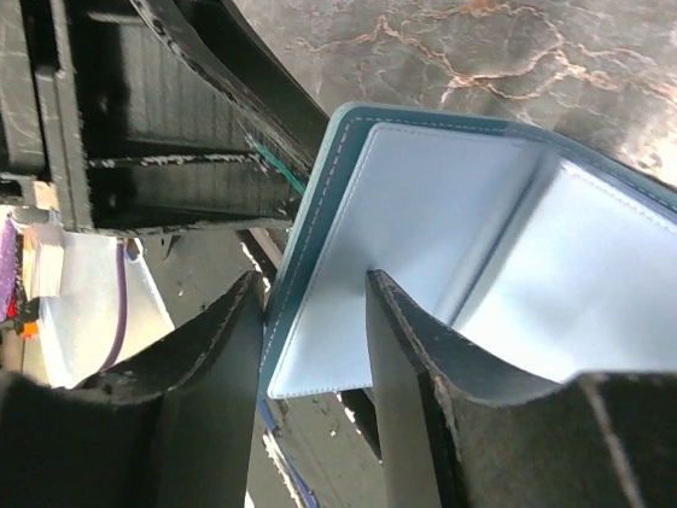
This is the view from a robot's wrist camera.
Prompt: I need to know whether the pale inner pockets located at <559, 279> is less than 51 millimetres from the hand's fingertips.
Response: no

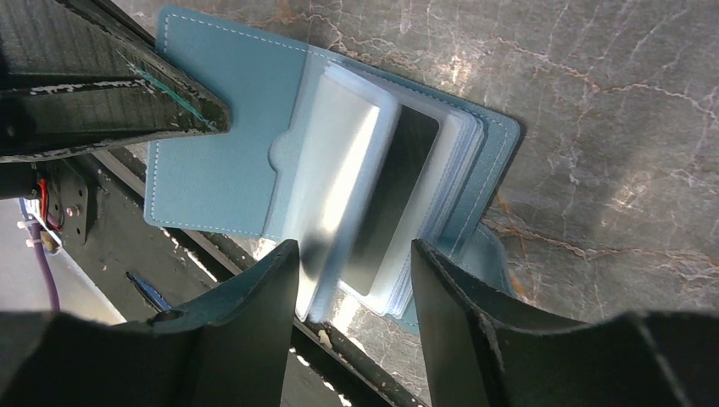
Prompt: I need to know whether the black credit card located at <395, 193> is less than 14 millimetres from the hand's fingertips.
Response: no

